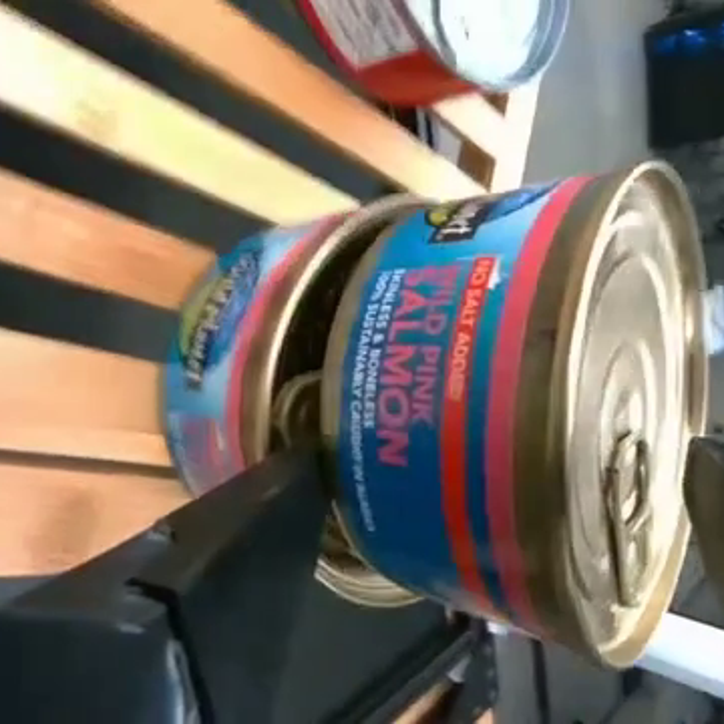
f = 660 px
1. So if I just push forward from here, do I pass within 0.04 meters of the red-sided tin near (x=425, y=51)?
no
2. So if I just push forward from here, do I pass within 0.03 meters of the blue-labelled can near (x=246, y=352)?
no
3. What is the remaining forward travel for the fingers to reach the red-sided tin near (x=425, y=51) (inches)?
3 inches
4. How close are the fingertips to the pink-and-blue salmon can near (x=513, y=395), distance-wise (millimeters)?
18 millimeters
